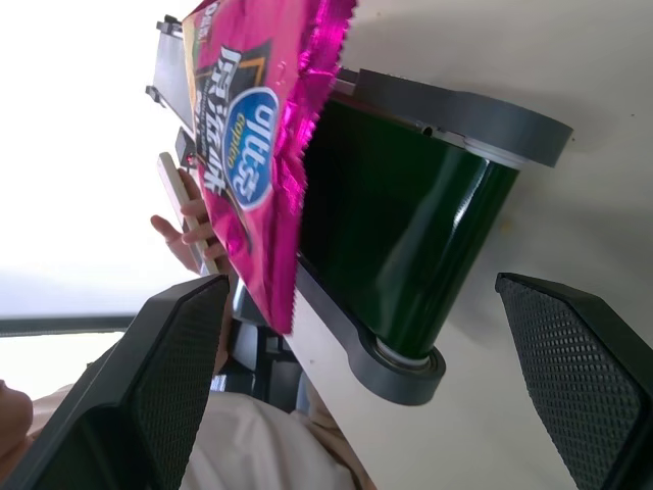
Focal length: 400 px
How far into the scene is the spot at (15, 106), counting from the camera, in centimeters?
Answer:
78.7 cm.
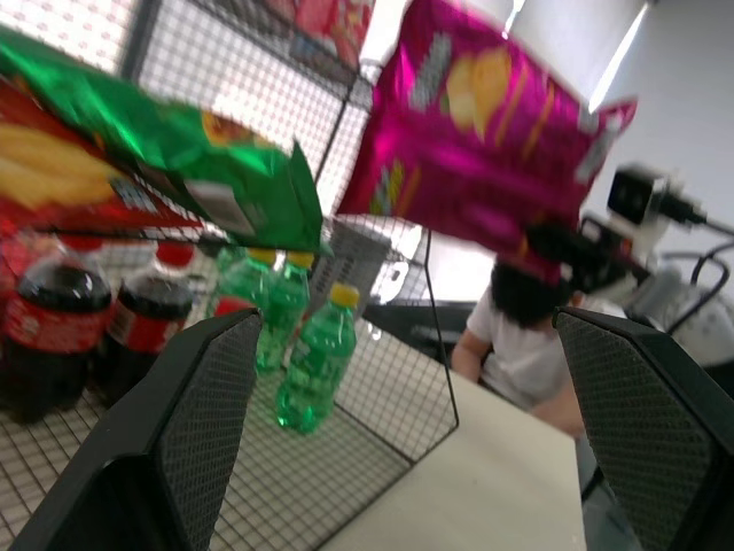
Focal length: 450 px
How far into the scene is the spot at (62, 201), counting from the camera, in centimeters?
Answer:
15.3 cm.
